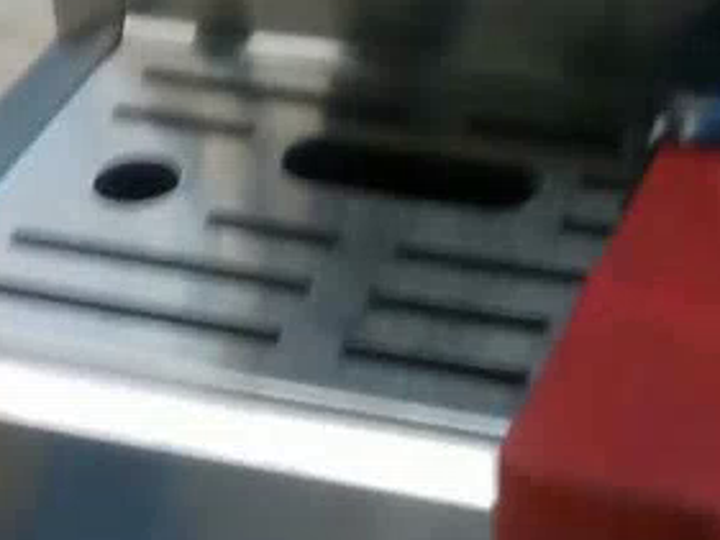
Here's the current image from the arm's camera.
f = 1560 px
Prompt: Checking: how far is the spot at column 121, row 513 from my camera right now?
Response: 30.0 cm

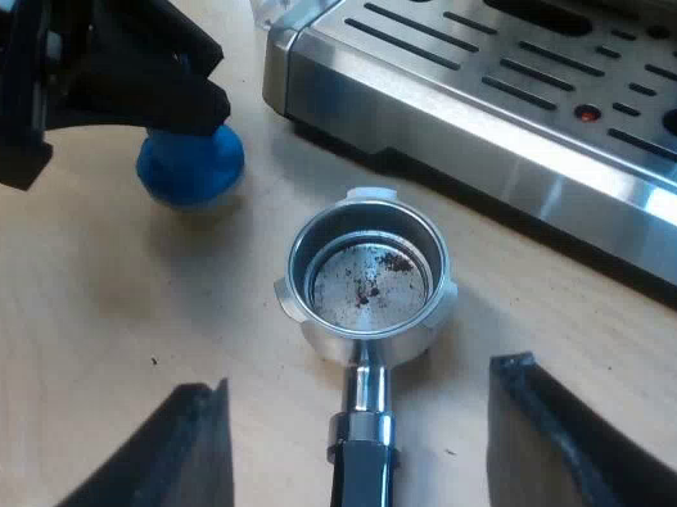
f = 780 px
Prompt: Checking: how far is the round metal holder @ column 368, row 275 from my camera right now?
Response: 30.2 cm

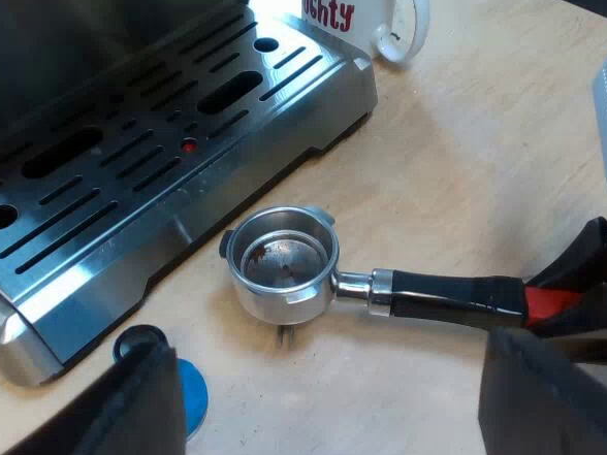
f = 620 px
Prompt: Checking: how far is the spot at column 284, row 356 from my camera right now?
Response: 36.8 cm

